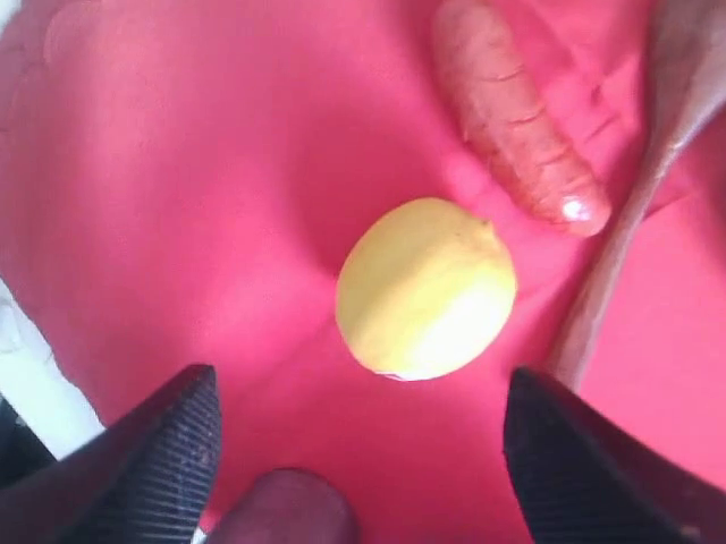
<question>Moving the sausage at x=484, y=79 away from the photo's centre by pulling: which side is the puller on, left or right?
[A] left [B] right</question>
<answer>B</answer>
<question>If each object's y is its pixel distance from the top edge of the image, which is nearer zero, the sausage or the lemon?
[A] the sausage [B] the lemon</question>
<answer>A</answer>
